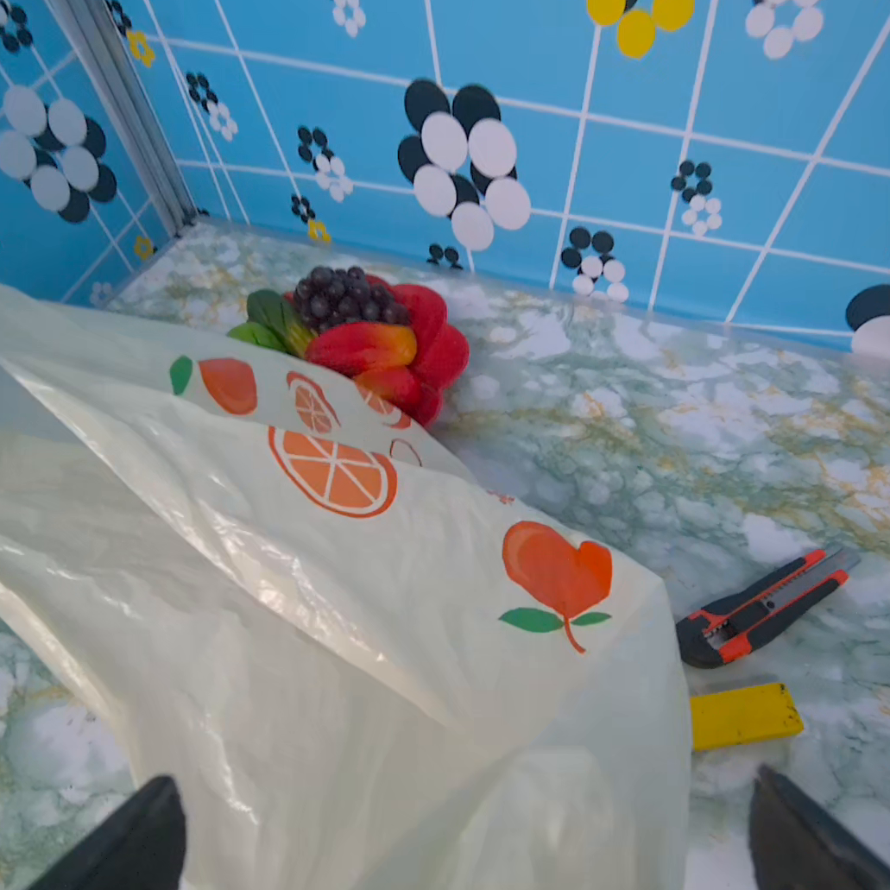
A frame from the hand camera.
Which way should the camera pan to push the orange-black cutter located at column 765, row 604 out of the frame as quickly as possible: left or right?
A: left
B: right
A
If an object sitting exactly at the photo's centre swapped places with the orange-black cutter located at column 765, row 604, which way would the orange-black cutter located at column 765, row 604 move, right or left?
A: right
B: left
B
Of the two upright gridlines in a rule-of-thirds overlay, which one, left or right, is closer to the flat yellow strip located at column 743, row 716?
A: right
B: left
A
